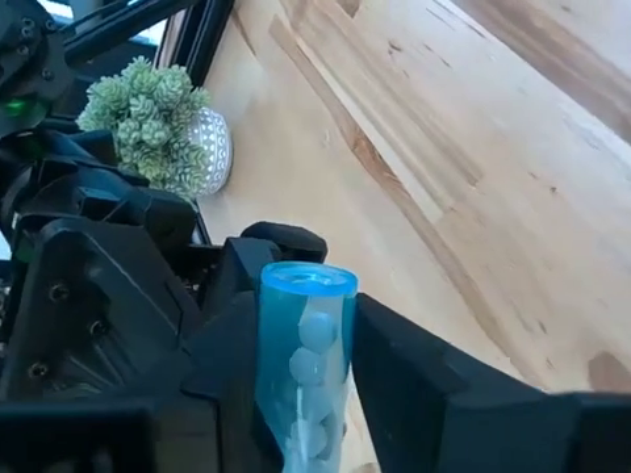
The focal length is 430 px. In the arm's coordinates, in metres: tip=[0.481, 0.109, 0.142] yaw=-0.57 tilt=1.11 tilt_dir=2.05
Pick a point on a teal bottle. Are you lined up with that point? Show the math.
Teal bottle: pixel (304, 355)
Spot straight below the gripper: (582, 298)
Error right in the picture ~ 0.009 m, after correcting for the viewing angle (in raw pixels, the point is left of the landing spot)
Error up in the picture ~ -0.010 m
Picture right, in the arm's axes = (cos(yaw), sin(yaw)) = (cos(-0.57), sin(-0.57)) = (0.842, -0.540)
Picture up, in the arm's axes = (-sin(yaw), cos(yaw)) = (0.540, 0.842)
Move = error right * picture right + error up * picture up = 0.009 * (0.842, -0.540) + (-0.010) * (0.540, 0.842) = (0.002, -0.013) m
Target = tip + move = (0.481, 0.109) + (0.002, -0.013) = (0.483, 0.096) m
Distance to move = sqrt(0.002**2 + (-0.013)**2) = 0.013 m
Lined up (within 0.02 m)? 0.013 < 0.02, so yes
